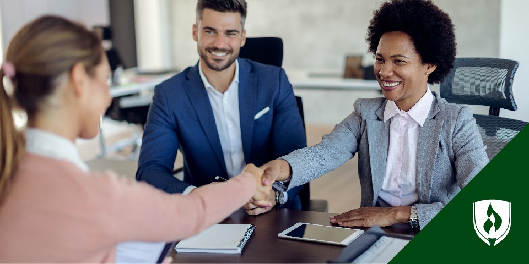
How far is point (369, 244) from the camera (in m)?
1.321
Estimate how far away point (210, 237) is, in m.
1.542
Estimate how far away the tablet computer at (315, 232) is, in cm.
155.5
